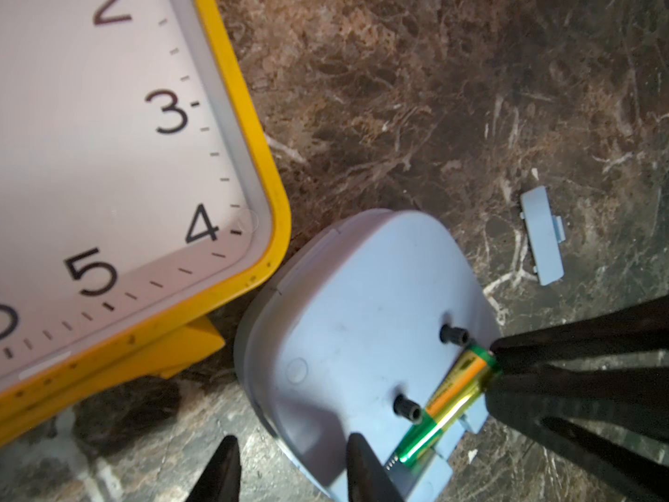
Tell the distance of the fingers tips to the green-and-yellow battery at (474, 369).
[A] 7 centimeters
[B] 4 centimeters
[A] 7 centimeters
Relative to my fingertips, how far to the side is the yellow clock at (69, 205)?
[A] 5 centimeters left
[B] 5 centimeters right
[A] 5 centimeters left
From the hand camera, give the yellow clock at (69, 205)'s vertical offset from the gripper centerline.
[A] 7 centimeters down
[B] 7 centimeters up
[B] 7 centimeters up
